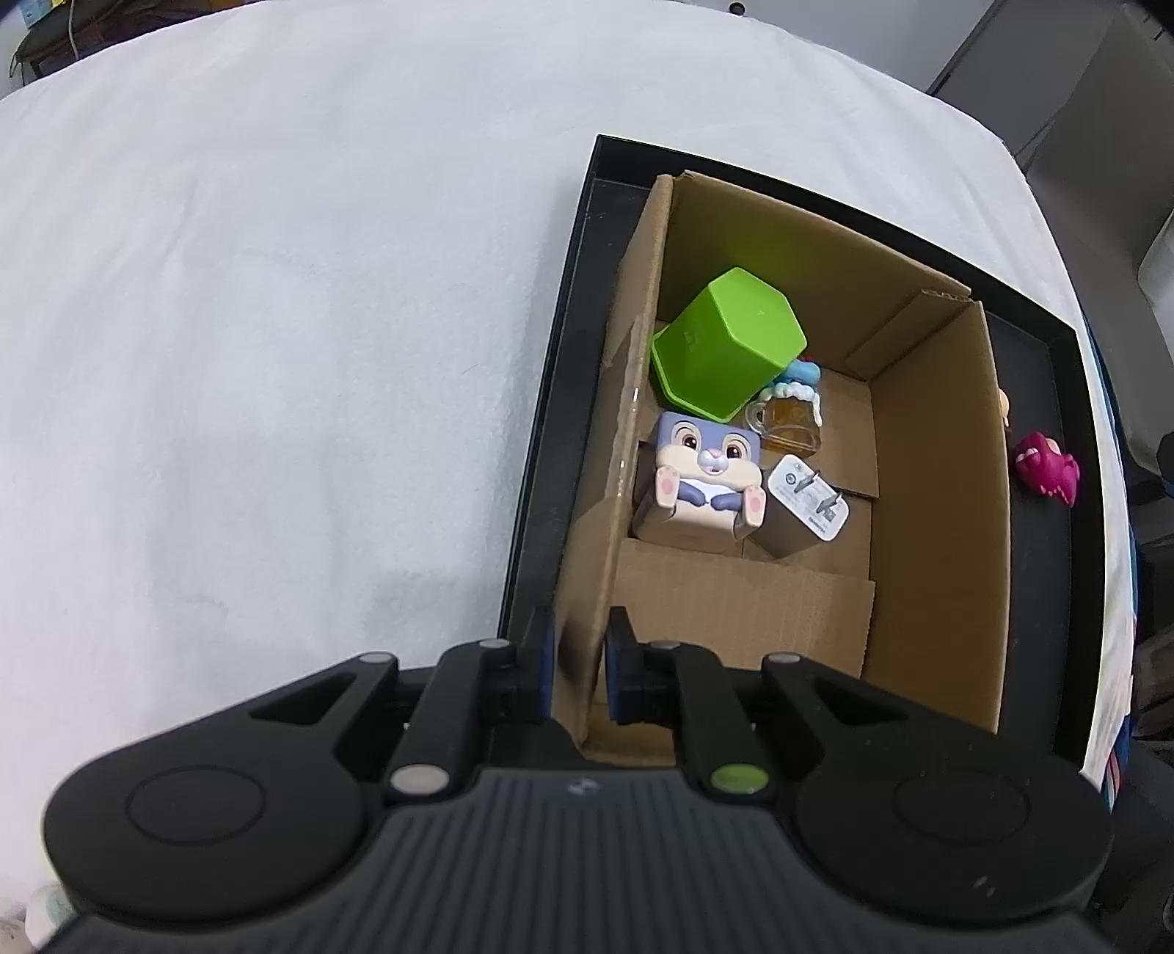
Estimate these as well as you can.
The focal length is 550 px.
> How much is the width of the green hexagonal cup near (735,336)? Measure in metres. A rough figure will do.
0.04 m.
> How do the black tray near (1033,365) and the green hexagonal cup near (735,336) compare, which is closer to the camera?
The green hexagonal cup.
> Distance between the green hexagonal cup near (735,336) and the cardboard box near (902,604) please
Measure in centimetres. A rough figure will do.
14 cm.
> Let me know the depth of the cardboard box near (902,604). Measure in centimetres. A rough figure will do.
21 cm.
